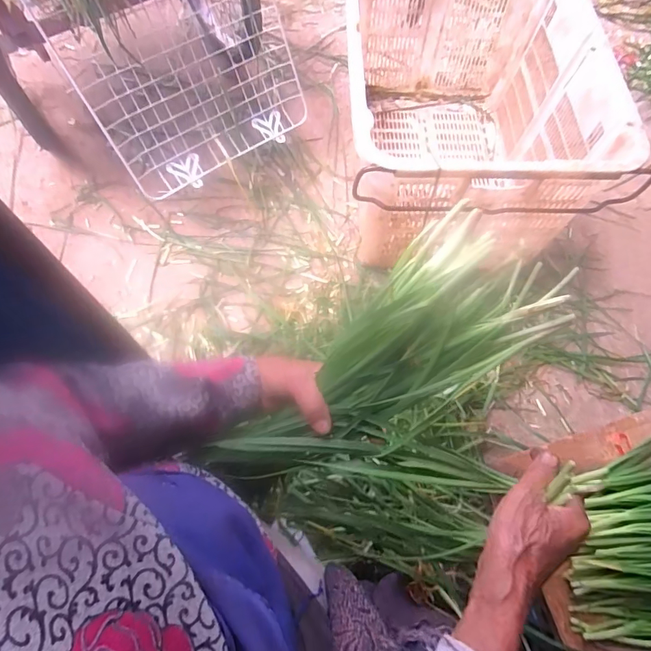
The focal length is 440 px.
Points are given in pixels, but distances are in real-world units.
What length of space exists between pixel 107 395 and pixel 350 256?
0.75 m

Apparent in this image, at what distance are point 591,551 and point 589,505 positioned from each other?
0.183 feet

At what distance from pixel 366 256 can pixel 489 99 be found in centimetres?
65.1

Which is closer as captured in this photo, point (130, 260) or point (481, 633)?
point (481, 633)

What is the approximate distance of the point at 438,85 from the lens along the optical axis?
129.3 centimetres

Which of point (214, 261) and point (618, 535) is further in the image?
point (214, 261)

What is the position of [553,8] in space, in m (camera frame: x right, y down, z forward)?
(0.524, -0.730, 1.005)

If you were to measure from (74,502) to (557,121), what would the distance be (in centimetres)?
112.5

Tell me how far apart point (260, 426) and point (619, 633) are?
476mm

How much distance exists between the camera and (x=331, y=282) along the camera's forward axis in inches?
40.21

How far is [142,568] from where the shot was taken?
0.765 ft

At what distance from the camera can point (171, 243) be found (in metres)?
1.06

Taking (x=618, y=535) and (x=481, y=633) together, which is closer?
(x=481, y=633)

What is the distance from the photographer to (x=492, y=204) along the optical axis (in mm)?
809

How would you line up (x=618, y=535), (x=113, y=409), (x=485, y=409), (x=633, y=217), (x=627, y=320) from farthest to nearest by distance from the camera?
1. (x=633, y=217)
2. (x=627, y=320)
3. (x=485, y=409)
4. (x=618, y=535)
5. (x=113, y=409)

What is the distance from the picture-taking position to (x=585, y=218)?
45.53 inches

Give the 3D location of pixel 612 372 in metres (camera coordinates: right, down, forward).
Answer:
(0.634, 0.104, 0.960)

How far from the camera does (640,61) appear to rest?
4.718 feet

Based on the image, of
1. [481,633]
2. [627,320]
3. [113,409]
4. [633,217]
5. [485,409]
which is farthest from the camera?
[633,217]

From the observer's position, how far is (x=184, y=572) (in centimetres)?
24.2

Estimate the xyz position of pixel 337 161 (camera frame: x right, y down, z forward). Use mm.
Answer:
(35, -457, 1229)

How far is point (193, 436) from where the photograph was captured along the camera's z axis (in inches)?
17.15

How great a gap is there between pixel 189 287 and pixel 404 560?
706 millimetres
